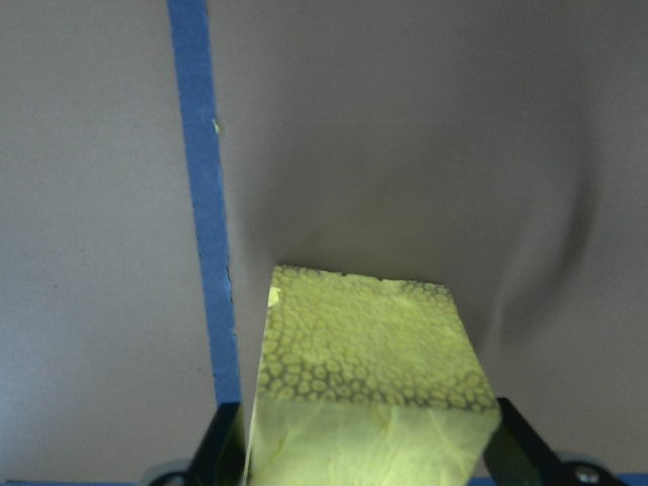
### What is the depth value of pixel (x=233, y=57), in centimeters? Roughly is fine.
Approx. 13 centimeters.

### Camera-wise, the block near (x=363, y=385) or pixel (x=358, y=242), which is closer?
The block near (x=363, y=385).

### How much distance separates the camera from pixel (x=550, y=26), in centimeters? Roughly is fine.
Approx. 13 centimeters.

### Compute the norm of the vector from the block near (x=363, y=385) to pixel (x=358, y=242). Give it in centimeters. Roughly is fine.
Approx. 6 centimeters.

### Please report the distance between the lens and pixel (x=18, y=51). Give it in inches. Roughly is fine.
Approx. 5 inches.

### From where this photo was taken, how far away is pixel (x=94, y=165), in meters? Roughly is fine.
Approx. 0.14 meters.

